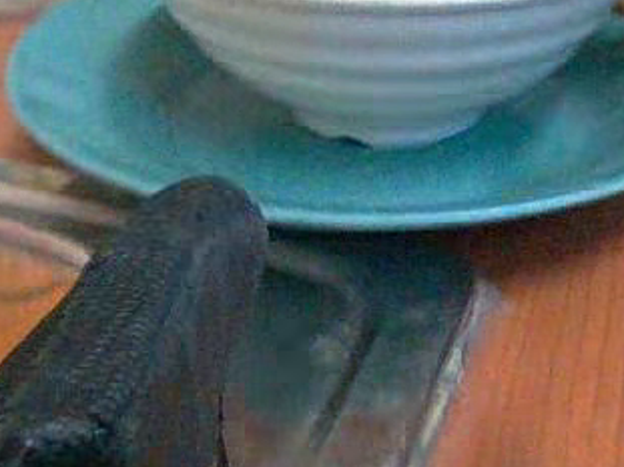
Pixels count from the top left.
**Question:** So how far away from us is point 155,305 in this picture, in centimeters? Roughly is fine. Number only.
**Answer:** 7

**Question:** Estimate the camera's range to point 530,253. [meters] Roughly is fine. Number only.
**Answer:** 0.22

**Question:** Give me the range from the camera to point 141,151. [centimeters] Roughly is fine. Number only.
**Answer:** 24

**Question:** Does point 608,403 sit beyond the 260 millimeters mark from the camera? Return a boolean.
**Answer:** False

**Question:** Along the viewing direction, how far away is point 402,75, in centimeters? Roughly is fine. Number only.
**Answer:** 21

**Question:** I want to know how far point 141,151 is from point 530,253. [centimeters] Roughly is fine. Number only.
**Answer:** 12

